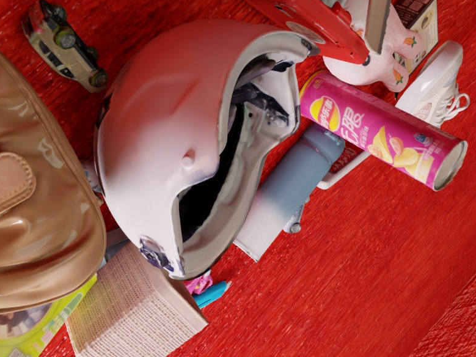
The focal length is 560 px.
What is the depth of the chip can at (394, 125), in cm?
72.4
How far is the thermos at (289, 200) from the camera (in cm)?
80.4
